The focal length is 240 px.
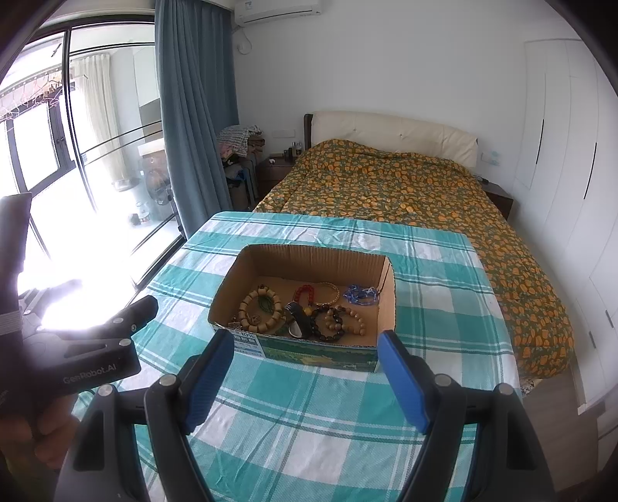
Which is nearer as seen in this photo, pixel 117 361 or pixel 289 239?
pixel 117 361

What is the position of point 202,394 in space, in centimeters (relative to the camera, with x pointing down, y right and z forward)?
(5.5, -4.4, 8.6)

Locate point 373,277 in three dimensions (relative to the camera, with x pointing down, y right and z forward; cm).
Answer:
(2.1, 13.9, 46.7)

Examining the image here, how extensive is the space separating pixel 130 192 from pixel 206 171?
1437 mm

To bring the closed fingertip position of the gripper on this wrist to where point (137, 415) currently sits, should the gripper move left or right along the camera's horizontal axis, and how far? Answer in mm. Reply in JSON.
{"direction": "left", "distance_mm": 71}

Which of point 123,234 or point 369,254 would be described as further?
point 123,234

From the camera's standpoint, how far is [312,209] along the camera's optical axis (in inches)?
54.14

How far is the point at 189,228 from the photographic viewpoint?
1.797m

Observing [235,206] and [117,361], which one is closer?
[117,361]

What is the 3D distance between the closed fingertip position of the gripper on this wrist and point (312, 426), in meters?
0.252

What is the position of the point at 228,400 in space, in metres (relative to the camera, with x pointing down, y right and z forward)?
(0.212, -0.122, 0.322)

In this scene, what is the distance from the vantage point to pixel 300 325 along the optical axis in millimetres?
380

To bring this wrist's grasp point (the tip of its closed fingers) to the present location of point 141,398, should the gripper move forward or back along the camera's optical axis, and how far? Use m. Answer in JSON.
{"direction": "back", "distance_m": 0.058}

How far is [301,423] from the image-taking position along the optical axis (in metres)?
0.294

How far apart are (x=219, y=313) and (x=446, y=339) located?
0.420m

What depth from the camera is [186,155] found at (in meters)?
1.467

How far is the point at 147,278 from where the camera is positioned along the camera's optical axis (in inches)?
65.28

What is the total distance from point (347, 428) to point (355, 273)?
29.2cm

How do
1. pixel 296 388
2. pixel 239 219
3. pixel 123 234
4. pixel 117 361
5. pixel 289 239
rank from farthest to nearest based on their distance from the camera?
pixel 123 234, pixel 239 219, pixel 289 239, pixel 296 388, pixel 117 361

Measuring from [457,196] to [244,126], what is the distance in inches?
84.99

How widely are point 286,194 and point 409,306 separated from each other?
50.97 inches

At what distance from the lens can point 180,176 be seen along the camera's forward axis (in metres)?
1.541

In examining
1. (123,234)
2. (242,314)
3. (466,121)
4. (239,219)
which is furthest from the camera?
(123,234)

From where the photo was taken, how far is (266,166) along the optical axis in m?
2.286

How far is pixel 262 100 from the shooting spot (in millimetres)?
2026

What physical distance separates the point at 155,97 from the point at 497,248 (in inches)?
129.23

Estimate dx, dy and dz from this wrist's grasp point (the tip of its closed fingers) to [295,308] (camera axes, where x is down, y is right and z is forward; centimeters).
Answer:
(2.9, -1.6, 24.7)
